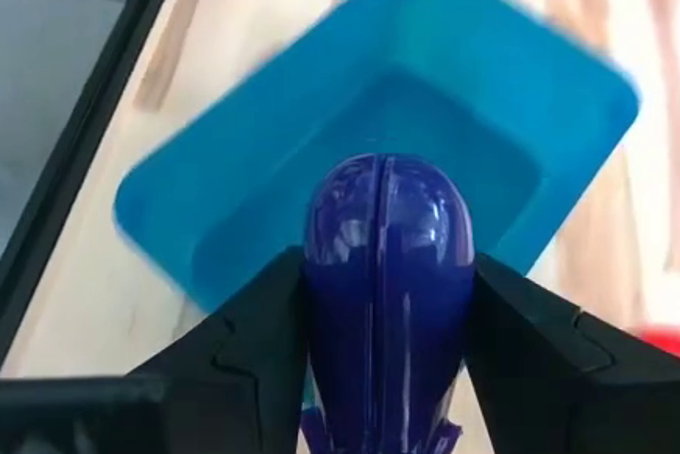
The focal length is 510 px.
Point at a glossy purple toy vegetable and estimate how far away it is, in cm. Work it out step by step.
Location: (390, 251)
Endpoints: (311, 308), (465, 311)
Size in the image = sqrt((465 - 311)**2 + (311 - 308)**2) = 154 px
Actual size ~ 2.5 cm
Distance from the camera = focal length * actual size / size in the image = 510 * 2.5 / 154 = 8.3 cm
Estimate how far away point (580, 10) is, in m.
0.327
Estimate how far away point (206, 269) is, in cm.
23.3
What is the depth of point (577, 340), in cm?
6.8
